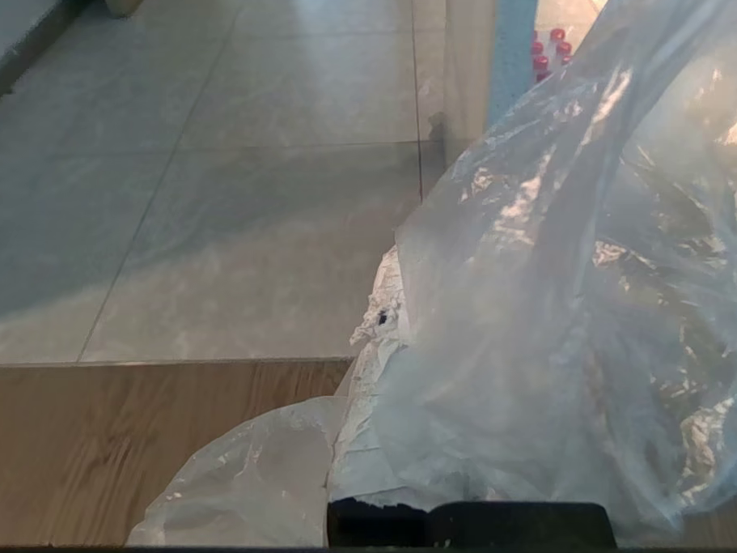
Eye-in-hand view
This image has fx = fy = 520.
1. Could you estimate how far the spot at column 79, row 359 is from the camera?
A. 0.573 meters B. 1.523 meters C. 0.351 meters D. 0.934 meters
D
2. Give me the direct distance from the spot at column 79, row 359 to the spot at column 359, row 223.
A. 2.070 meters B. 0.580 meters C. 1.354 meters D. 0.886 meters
B
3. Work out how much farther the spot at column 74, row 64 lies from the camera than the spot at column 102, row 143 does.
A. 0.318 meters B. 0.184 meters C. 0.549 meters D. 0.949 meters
A
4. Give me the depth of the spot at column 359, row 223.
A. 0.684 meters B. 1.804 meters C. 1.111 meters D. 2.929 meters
C
